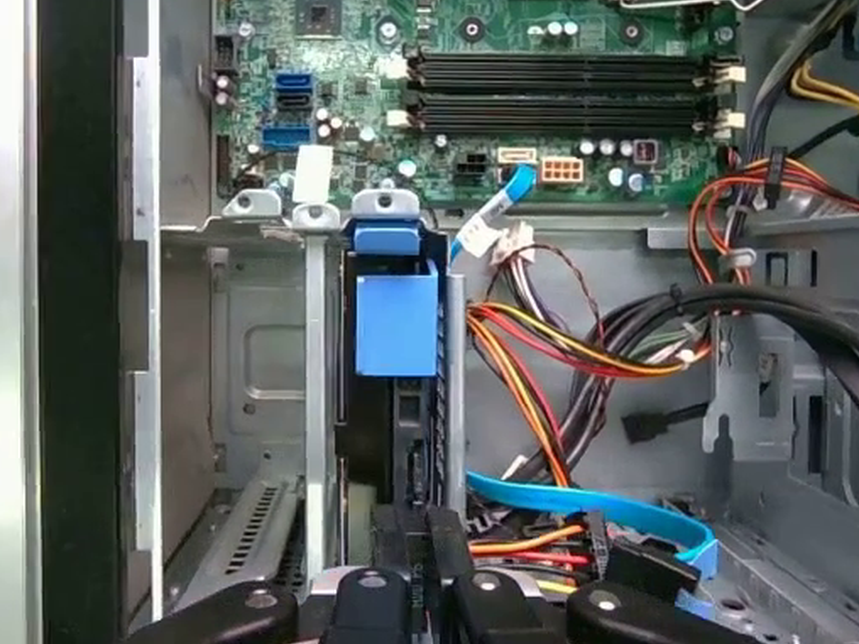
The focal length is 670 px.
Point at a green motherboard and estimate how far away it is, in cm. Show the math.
Pixel: (413, 49)
Opposite edges: (217, 34), (734, 34)
Apparent size = 734 − 217 = 517 px
Real size ≈ 24.4 cm
Depth = focal length × real size / apparent size = 670 × 24.4 / 517 = 31.6 cm
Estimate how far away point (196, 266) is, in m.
0.297
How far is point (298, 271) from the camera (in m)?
0.332
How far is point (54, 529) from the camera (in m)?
0.159
